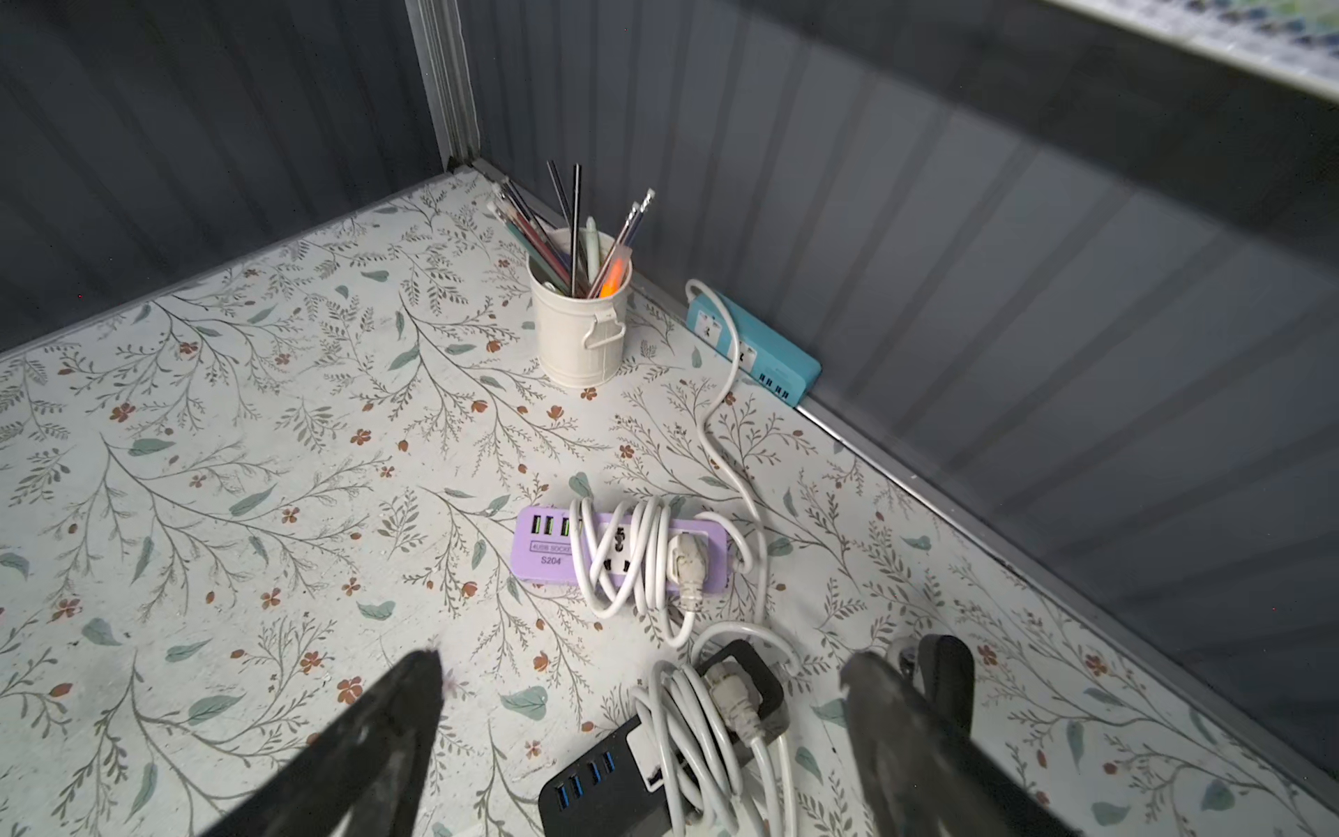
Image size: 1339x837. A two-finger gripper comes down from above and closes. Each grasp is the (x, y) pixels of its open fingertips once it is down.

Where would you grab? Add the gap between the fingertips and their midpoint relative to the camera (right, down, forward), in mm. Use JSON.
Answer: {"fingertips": [[532, 318], [632, 308]], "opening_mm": 90, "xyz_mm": [-59, -82, 425]}

